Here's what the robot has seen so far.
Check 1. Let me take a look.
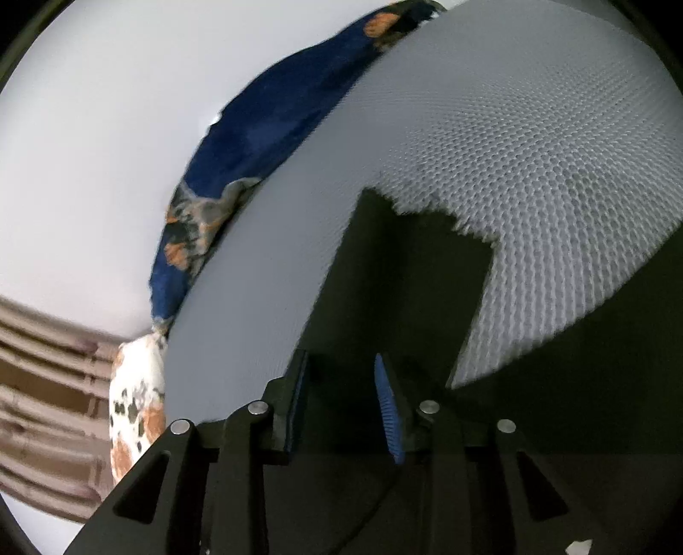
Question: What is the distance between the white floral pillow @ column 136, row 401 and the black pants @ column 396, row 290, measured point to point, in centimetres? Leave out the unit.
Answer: 94.9

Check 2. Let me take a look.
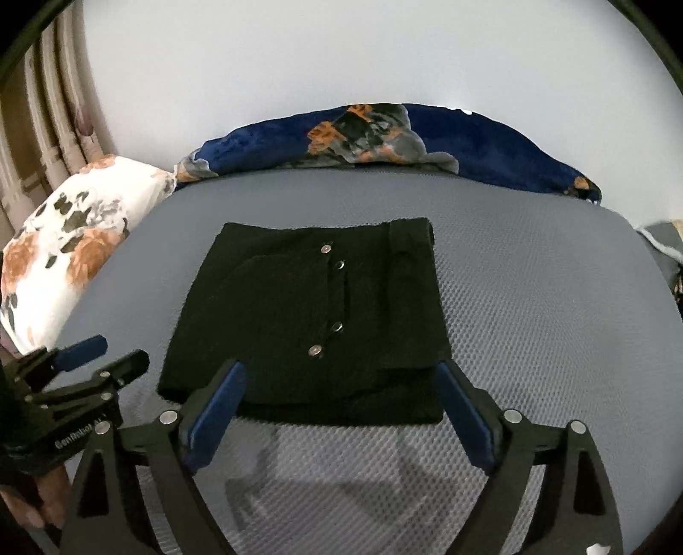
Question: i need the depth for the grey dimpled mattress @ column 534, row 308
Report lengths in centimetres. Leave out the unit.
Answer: 22.9

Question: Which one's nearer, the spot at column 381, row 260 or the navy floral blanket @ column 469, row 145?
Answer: spot at column 381, row 260

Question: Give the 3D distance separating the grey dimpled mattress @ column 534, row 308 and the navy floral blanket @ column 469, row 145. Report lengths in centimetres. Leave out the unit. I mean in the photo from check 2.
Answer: 31.1

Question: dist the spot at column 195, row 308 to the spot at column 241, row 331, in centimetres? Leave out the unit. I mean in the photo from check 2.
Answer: 7.4

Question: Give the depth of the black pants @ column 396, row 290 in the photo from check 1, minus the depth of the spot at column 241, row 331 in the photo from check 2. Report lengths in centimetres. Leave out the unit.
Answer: -8.2

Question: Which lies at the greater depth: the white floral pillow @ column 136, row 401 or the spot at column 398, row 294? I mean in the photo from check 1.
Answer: white floral pillow @ column 136, row 401

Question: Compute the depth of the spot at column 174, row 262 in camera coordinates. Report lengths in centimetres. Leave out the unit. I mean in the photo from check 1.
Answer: 48.3

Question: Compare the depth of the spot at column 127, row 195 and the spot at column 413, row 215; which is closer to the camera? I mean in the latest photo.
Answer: spot at column 413, row 215

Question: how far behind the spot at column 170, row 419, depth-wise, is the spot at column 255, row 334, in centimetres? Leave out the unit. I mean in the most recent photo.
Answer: 15.5

